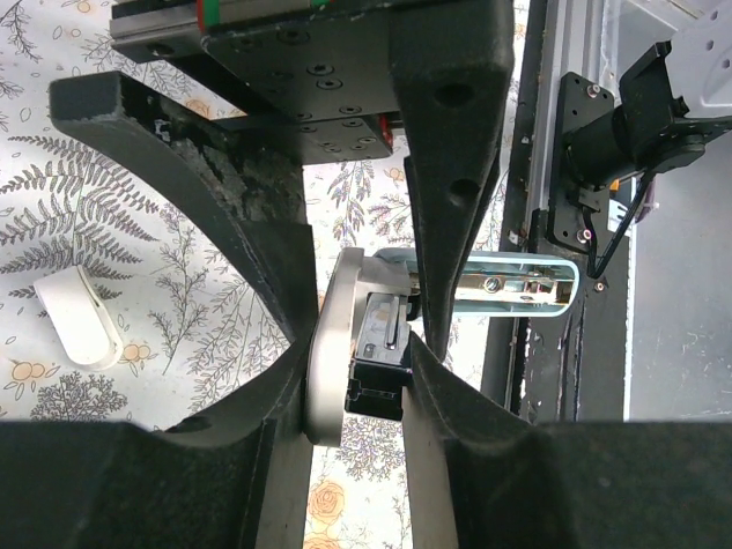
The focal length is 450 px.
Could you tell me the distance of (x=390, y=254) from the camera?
172 mm

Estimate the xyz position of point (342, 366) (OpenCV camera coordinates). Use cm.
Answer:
(-0.6, 2.3, 10.9)

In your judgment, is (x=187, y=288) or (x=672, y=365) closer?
(x=187, y=288)

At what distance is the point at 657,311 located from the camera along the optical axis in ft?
1.553

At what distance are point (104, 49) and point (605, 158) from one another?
0.430 m

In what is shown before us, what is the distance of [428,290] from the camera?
0.141 meters

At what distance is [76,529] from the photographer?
0.030 m

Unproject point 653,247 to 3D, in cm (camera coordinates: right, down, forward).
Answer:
(31.9, -2.9, 49.2)

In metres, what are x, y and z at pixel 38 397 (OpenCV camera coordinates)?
(-0.201, 0.075, 0.273)

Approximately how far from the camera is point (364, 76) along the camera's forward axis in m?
0.109

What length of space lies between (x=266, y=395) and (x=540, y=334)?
14.69 inches

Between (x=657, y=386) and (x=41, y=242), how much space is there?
1.809ft

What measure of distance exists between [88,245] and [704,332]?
60.3 centimetres

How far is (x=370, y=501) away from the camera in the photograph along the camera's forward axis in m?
0.331

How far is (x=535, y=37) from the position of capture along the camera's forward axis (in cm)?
50.3

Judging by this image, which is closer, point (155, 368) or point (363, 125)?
point (363, 125)

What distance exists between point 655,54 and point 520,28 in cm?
19.3

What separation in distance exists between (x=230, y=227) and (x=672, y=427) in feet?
0.401

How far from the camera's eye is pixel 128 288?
30.3 cm

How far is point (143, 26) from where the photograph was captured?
0.331ft

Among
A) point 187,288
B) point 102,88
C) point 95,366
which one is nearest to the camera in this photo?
point 102,88

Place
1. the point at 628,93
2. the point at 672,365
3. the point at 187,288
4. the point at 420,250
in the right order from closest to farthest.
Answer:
the point at 420,250
the point at 187,288
the point at 628,93
the point at 672,365

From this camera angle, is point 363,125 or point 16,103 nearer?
point 363,125
